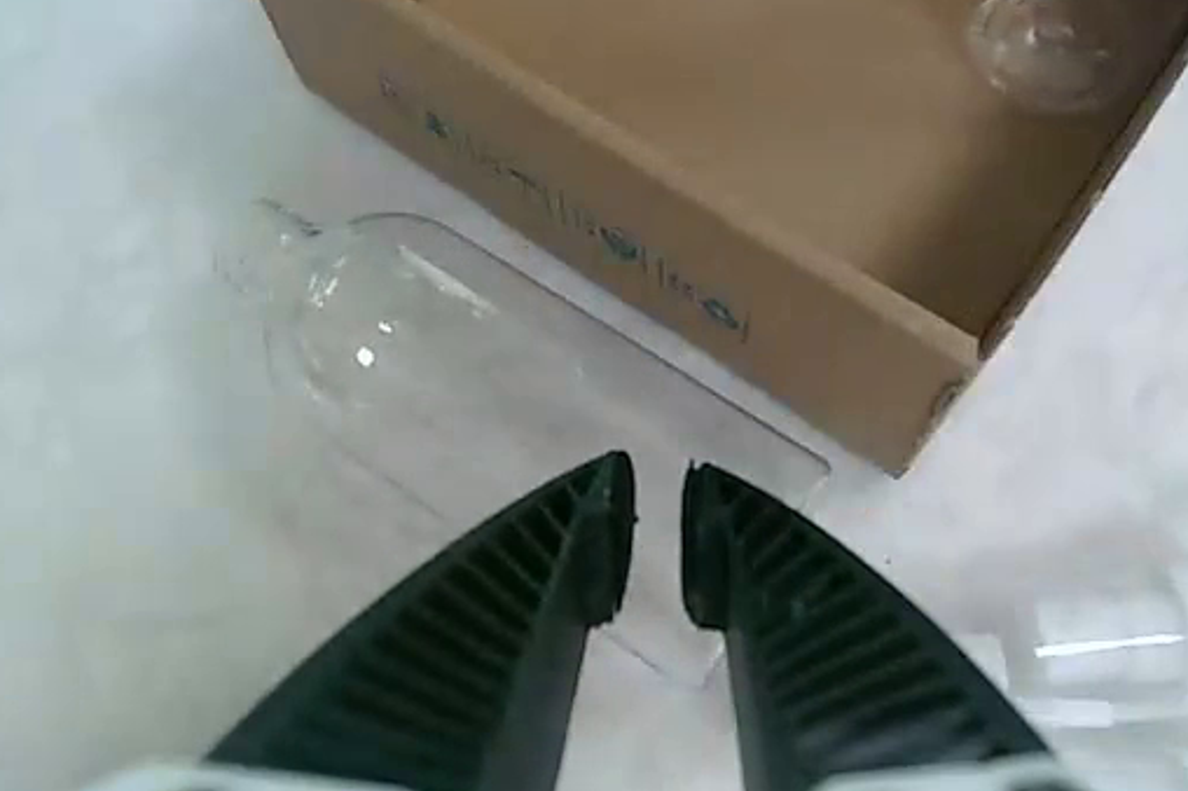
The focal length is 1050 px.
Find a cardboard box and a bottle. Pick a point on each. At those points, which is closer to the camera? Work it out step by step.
Cardboard box: pixel (737, 115), depth ≈ 25.0 cm
Bottle: pixel (457, 380), depth ≈ 21.4 cm
Depths: 21.4 < 25.0
Closer: bottle
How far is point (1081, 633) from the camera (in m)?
0.188
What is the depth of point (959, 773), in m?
0.079
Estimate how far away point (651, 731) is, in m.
0.181
